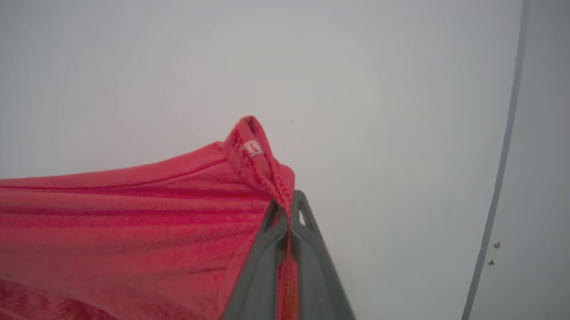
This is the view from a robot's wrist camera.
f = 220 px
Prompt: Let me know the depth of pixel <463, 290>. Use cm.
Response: 31.2 cm

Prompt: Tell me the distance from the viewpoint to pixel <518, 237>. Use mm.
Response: 339 mm

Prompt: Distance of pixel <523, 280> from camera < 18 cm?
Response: No

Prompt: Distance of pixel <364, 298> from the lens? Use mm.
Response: 319 mm

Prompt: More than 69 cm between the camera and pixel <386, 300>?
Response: No

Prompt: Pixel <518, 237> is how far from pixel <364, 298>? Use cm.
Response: 27.5 cm

